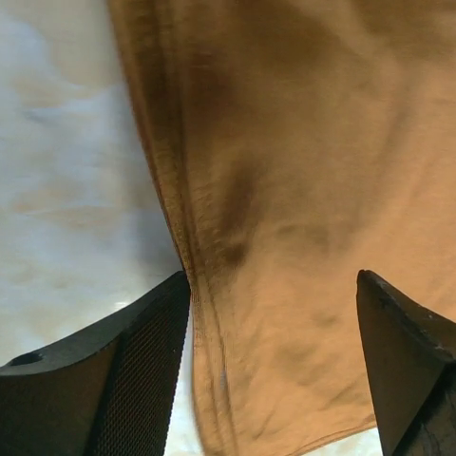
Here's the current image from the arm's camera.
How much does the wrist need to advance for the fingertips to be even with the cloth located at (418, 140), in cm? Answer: 4.3 cm
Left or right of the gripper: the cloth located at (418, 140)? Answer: right
